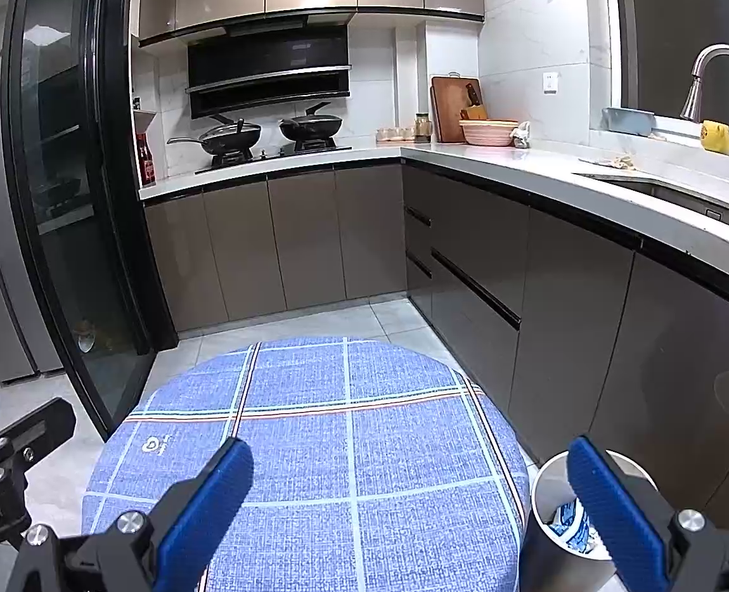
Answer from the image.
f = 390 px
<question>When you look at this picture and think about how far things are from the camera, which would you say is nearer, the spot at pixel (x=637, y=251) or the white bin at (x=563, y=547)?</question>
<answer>the white bin at (x=563, y=547)</answer>
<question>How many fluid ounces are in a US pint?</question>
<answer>16 fluid ounces</answer>
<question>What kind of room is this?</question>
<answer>It is a kitchen with fitted cabinets and a tiled floor.</answer>
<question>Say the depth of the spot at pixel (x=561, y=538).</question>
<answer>437 millimetres</answer>
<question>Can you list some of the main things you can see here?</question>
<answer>Table, cabinets, two pans, range hood, faucet, bin</answer>
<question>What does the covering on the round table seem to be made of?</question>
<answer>Woven fabric</answer>
